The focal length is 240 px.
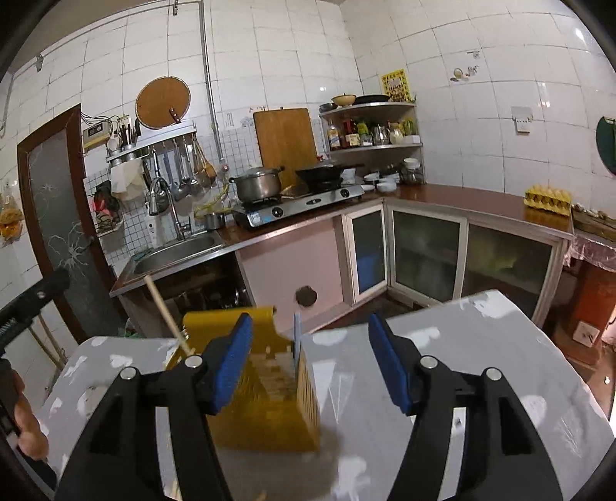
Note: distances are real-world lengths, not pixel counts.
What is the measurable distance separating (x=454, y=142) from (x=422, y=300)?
1.111 meters

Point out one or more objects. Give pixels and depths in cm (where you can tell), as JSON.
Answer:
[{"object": "yellow slotted holder", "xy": [266, 389], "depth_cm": 25.4}, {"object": "pale blue-handled spoon", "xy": [296, 339]}, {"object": "grey-and-white patterned table", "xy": [462, 365], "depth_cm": 26.4}]

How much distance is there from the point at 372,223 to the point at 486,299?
1.047 metres

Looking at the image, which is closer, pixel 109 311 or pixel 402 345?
pixel 402 345

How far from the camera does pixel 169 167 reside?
1.180 metres

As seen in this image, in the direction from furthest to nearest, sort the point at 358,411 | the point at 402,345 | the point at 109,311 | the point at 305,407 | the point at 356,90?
1. the point at 356,90
2. the point at 109,311
3. the point at 358,411
4. the point at 305,407
5. the point at 402,345

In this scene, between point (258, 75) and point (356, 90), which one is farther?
point (356, 90)

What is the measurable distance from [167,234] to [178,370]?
150.3cm

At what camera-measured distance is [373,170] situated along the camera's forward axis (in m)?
1.936

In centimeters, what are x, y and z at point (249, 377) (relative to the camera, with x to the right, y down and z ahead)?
(-6.9, 14.4, 24.1)

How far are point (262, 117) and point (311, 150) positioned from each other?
44.7cm

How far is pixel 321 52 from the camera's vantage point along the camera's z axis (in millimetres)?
1481

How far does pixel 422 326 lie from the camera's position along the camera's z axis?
0.358m

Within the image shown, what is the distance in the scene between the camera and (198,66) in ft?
3.566

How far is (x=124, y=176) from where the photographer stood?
0.956m

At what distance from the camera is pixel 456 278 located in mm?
1078

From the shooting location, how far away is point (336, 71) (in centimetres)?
159.8

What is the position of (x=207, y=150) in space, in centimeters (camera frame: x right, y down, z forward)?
(-64.2, -65.1, 130.7)
